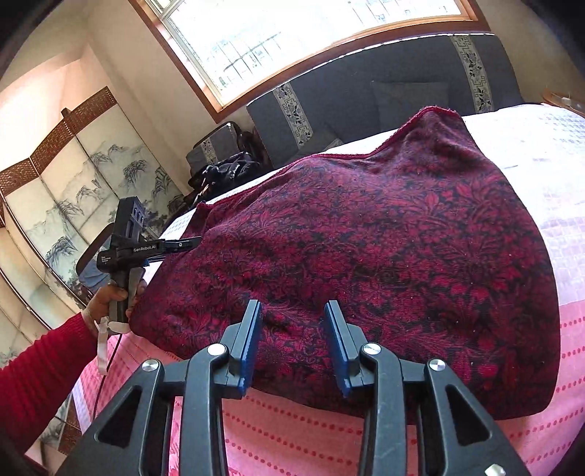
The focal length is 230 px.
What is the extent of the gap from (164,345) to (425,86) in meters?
1.17

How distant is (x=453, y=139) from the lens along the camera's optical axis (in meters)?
0.13

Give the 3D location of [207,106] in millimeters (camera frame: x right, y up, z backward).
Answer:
(-635, 1073, -1367)

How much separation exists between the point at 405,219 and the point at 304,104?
118.2 centimetres

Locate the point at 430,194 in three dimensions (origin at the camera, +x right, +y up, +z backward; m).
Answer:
(0.099, 0.039, -0.135)

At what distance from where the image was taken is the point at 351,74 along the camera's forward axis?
32.32 inches

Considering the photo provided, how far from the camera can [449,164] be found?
13.2 cm

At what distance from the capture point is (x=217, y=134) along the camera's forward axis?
137.7 cm

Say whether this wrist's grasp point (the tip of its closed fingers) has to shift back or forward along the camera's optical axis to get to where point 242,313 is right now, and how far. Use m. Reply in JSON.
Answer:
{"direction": "forward", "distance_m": 0.029}

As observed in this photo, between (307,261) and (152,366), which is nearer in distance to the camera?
(152,366)

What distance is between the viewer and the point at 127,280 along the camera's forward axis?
0.915ft

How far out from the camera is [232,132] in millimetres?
1330

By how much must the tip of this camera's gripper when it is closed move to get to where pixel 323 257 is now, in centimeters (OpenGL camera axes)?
(2.0, 3.1, -1.8)

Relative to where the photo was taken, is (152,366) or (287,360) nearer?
(152,366)

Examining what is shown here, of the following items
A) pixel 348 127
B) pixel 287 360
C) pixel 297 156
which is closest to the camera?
pixel 287 360

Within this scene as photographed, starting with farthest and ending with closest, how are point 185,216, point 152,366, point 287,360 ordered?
point 185,216
point 287,360
point 152,366

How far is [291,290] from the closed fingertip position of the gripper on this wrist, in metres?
0.02

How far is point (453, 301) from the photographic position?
86mm

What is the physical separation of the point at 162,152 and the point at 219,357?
87.34 inches

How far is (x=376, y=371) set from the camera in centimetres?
6.4

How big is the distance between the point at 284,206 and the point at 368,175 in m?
0.09

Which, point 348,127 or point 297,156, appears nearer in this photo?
point 348,127

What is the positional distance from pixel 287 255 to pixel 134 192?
6.661 feet

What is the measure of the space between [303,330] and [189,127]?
1.97 meters

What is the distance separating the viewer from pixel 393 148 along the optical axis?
194mm

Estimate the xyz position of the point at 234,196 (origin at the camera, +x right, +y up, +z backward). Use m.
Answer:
(-0.082, 0.075, -0.312)

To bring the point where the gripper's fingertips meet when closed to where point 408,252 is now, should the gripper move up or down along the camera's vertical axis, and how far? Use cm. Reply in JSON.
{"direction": "up", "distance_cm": 3.5}
